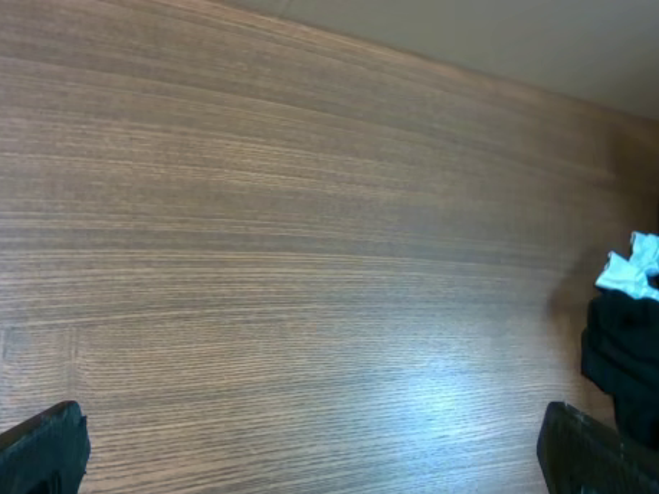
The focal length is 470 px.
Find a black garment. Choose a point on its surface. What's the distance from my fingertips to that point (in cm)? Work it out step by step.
Where the fingertips would meet: at (312, 425), depth ≈ 9.5 cm
Black garment: at (641, 339), depth ≈ 42.8 cm
Ahead = object depth − fingertip depth = 42.8 − 9.5 = 33.3 cm
Right of the fingertips ≈ 30.1 cm
Down from the fingertips ≈ 3.9 cm
Straight-line distance = √(ahead² + right² + down²) = √(33.3² + 30.1² + 3.9²) = 45.1 cm
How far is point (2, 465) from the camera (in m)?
0.07
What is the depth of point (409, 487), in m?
0.33
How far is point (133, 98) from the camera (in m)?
0.34
